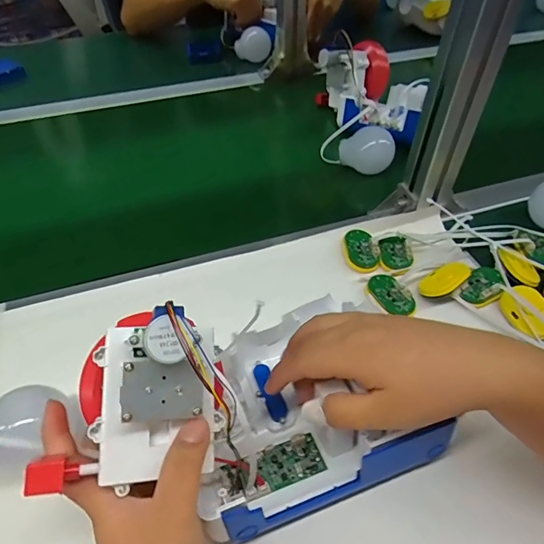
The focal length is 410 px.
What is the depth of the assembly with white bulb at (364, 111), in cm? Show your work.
Edges: (371, 40), (371, 175)
Physical size ≈ 19.4 cm
Size in pixels = 175 − 40 = 135 px
Depth = focal length × physical size / size in pixels = 410 × 19.4 / 135 = 58.9 cm
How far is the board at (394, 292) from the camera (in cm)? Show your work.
Edges: (371, 277), (412, 314)
Physical size ≈ 5.4 cm
Size in pixels = √((412 − 371)² + (314 − 277)²) = 55 px
Depth = focal length × physical size / size in pixels = 410 × 5.4 / 55 = 40.3 cm
